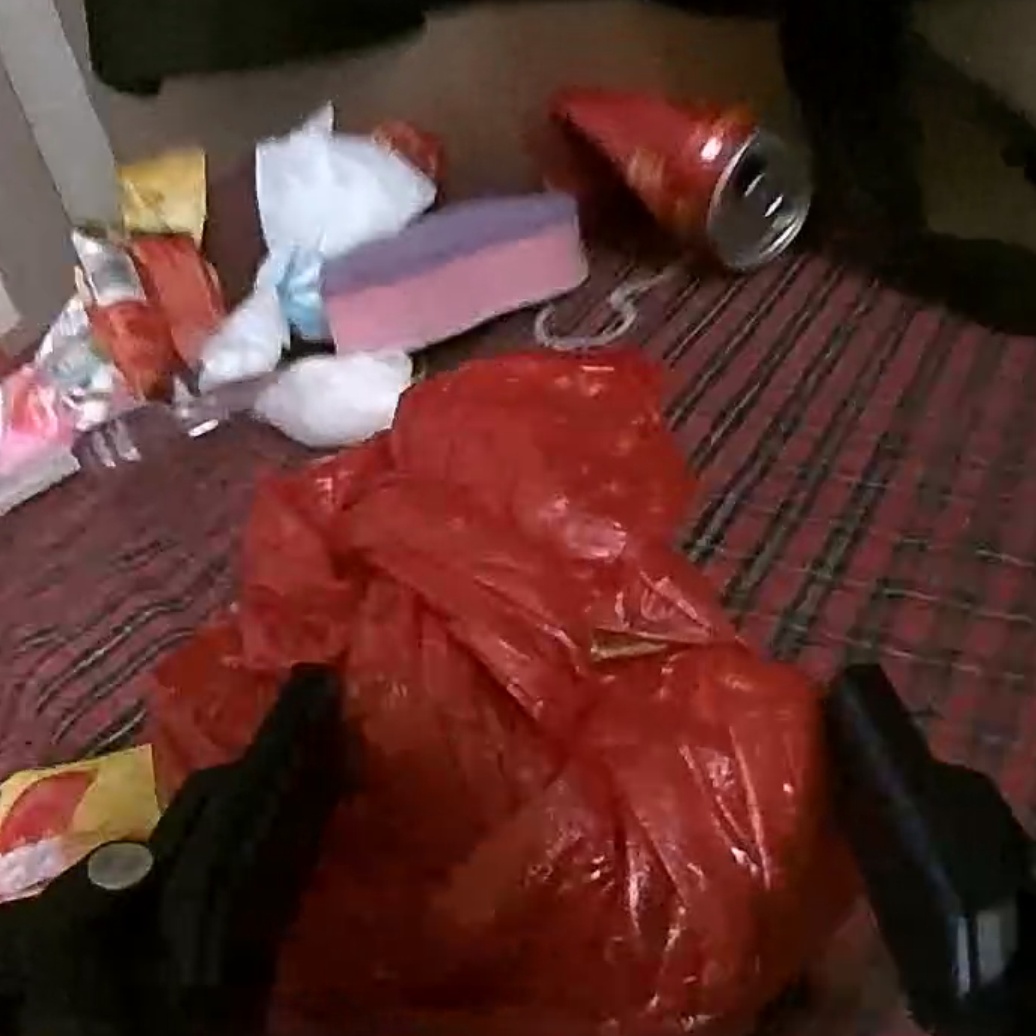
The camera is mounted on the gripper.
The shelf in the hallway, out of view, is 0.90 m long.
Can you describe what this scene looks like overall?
A cluttered patterned cloth with dark red and black stripes is seen from between two black gripper fingers. A crumpled plastic bag fills the middle, with wrappers, crumpled white pieces, a two-tone block and a metal drink can lying beyond it. The background is dim, with dark shapes near the top.

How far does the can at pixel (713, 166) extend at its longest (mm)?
91

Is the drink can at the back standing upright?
No, it's lying on its side.

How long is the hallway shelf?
0.90 m

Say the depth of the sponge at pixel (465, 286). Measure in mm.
313

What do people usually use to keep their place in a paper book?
A bookmark

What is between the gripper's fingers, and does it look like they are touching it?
A crumpled red plastic bag is between the fingers, and they appear to be at or near its sides.

